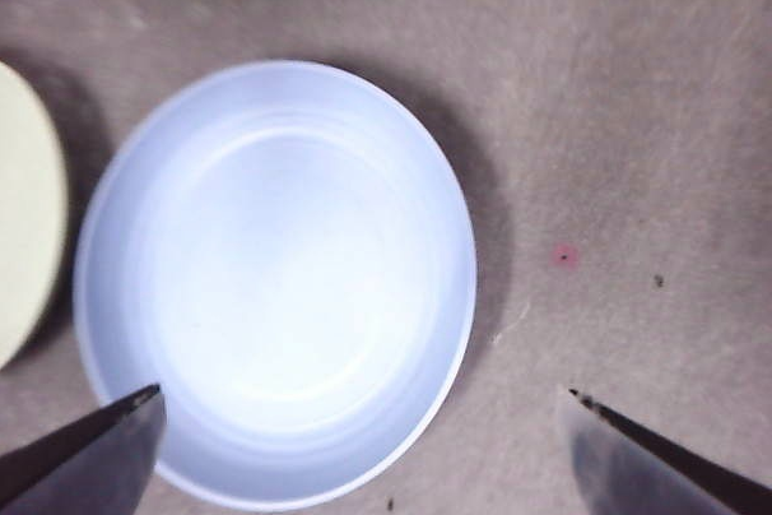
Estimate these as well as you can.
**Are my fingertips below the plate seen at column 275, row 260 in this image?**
yes

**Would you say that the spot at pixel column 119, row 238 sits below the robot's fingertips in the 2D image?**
no

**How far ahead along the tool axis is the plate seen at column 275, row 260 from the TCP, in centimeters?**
15.7

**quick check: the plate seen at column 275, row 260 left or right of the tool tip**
left

